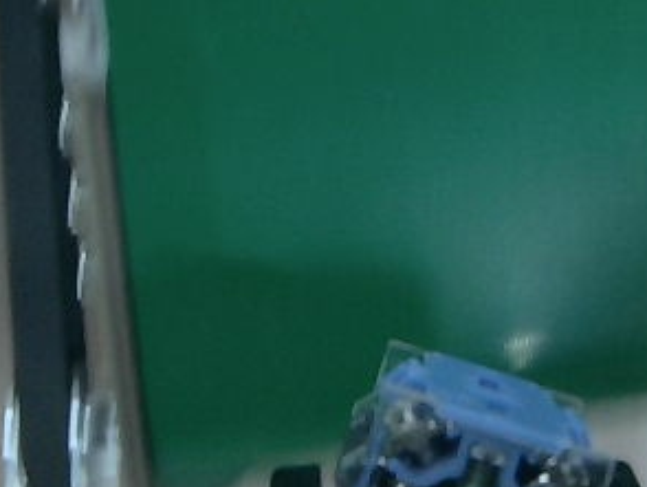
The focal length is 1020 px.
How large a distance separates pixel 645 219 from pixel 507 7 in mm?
52

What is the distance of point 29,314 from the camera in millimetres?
211

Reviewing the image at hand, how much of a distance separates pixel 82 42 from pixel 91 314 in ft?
0.182

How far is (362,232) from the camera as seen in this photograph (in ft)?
0.663

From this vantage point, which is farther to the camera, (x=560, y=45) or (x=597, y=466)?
(x=560, y=45)

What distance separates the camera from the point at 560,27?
0.201 metres

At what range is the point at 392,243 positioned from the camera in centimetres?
20.3

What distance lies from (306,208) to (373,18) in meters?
0.039

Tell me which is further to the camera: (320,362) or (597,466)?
(320,362)

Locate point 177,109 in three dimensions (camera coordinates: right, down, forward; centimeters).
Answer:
(-2.8, -2.6, 19.7)

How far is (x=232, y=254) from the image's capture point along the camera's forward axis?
7.92 inches

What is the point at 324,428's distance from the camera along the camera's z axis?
0.206 meters

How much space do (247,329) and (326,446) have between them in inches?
1.11

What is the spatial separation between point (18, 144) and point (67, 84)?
1.7 centimetres

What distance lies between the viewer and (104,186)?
201 mm

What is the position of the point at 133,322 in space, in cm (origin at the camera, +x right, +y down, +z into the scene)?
(-3.7, 1.5, 20.1)

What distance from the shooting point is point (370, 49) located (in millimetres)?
198

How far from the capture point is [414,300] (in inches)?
8.03

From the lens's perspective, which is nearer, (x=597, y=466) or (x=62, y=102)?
(x=597, y=466)

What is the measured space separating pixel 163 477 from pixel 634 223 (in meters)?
0.107

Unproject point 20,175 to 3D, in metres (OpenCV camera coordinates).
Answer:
(-0.063, -0.014, 0.215)
